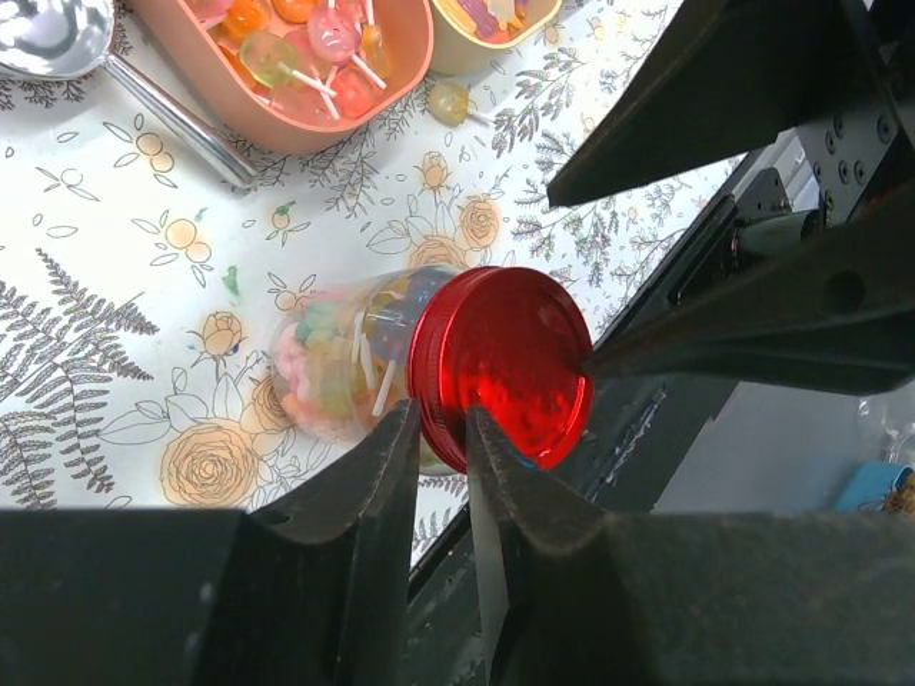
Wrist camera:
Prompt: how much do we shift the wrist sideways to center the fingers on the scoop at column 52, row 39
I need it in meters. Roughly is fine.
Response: 0.13 m left.

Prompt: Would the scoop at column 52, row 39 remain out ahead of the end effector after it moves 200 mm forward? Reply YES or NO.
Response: NO

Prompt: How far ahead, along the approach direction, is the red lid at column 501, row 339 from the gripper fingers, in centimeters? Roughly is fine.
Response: 2 cm more.

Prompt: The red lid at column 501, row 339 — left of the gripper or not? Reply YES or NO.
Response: NO

